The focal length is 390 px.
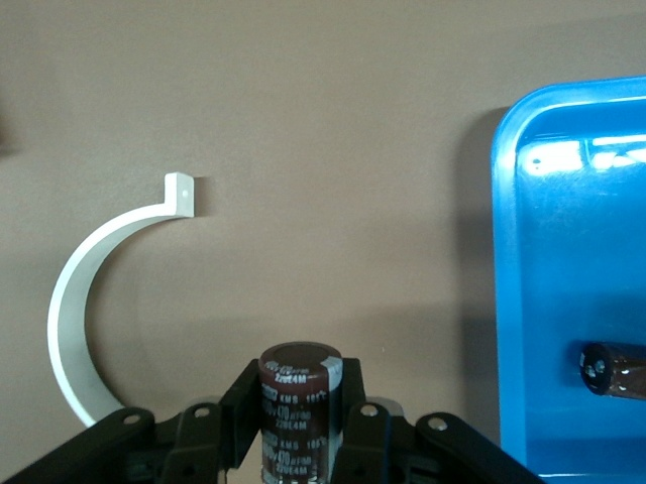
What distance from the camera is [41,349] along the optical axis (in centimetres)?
26.6

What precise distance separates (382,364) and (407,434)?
0.14m

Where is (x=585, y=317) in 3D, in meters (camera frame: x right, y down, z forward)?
(0.161, 0.044, 0.241)

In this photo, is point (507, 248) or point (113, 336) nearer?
point (507, 248)

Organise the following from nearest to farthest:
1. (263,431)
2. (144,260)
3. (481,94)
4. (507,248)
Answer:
(263,431), (507,248), (481,94), (144,260)

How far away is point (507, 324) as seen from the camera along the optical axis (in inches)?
8.44

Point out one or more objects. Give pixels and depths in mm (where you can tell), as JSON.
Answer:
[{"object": "dark capacitor", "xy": [615, 370], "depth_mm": 218}, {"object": "white curved bracket", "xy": [75, 303], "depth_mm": 249}, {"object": "tray", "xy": [526, 303]}]

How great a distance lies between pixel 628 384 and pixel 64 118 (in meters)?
0.38

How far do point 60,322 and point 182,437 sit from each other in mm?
189

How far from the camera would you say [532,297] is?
0.24 m

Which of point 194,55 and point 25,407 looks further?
point 25,407

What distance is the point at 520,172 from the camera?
0.772 feet

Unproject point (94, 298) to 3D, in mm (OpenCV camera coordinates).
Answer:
(-155, 35, 260)

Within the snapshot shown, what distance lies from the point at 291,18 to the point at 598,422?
31.8 centimetres

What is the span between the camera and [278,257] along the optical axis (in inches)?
9.86

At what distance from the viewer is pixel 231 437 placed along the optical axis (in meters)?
0.10

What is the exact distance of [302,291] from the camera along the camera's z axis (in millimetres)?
252

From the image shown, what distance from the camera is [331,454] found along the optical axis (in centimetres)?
13.5
